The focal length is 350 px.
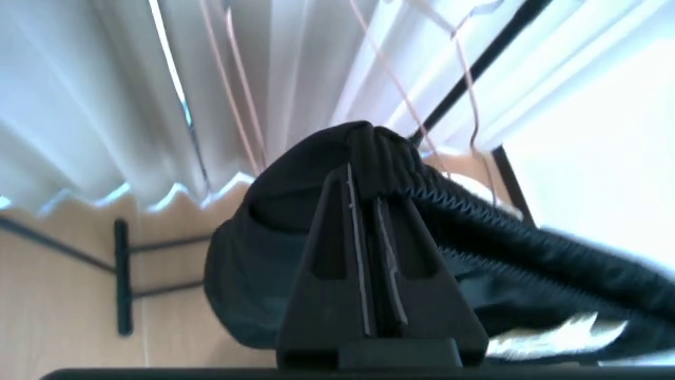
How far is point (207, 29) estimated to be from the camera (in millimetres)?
721

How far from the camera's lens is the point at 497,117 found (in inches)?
59.01

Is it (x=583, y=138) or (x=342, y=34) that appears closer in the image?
(x=342, y=34)

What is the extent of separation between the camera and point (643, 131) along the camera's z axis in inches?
47.92

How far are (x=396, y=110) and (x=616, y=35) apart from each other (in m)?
0.720

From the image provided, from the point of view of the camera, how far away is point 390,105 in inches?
47.26

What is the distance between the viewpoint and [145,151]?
42.69 inches

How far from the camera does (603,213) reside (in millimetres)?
1377

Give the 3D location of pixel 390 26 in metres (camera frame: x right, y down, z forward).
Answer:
(0.140, -0.391, 0.846)

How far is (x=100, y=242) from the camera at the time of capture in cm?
129.2

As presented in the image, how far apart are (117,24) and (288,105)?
19.66 inches

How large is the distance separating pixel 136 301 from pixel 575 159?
1.825 meters

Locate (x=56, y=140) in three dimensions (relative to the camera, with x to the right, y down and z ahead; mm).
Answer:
(-754, -126, 943)

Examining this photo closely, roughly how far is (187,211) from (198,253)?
18.4cm

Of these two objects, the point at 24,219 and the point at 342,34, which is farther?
the point at 24,219

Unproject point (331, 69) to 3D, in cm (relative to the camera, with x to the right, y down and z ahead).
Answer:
(-0.4, -32.1, 94.3)

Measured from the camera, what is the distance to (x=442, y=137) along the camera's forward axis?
5.172ft

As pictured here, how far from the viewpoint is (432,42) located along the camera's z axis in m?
0.934

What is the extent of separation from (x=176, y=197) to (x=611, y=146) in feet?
5.645

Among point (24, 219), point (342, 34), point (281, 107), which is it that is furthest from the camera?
point (24, 219)

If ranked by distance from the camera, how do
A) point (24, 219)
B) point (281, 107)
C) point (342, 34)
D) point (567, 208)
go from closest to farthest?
point (342, 34)
point (281, 107)
point (24, 219)
point (567, 208)

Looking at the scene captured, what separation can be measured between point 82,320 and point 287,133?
95.9 cm
